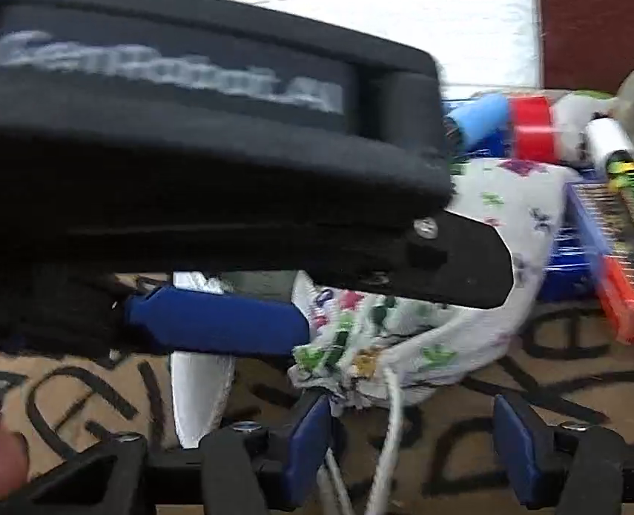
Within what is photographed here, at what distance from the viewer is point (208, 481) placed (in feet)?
0.26

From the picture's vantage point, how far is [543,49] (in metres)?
0.31

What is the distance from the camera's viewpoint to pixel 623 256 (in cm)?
16.9

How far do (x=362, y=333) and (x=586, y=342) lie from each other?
8.7cm

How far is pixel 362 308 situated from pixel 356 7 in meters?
0.30

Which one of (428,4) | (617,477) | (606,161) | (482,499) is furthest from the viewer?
(428,4)

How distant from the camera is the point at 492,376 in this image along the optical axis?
0.597 feet

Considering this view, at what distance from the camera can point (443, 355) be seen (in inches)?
6.25

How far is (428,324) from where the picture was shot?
0.525 feet

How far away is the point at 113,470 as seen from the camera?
8.0cm

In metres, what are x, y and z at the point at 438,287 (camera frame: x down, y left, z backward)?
(0.006, -0.023, -0.103)

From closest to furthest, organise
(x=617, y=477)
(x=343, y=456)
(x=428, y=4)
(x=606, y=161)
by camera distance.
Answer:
(x=617, y=477), (x=343, y=456), (x=606, y=161), (x=428, y=4)

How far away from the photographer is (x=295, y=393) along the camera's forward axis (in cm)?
19.8

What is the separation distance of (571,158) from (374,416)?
15.4cm

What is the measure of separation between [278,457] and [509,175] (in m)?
0.15

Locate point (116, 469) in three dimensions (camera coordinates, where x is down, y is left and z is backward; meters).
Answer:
(0.033, 0.033, -0.080)

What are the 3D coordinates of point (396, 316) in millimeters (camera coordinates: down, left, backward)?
(17, -23, -159)

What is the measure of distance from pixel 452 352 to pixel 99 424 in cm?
13.9

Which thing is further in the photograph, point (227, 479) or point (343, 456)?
point (343, 456)

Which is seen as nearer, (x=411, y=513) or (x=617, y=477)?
(x=617, y=477)

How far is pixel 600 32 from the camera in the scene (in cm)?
28.2

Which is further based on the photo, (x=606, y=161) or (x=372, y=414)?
(x=606, y=161)

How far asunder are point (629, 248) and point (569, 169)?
0.209ft
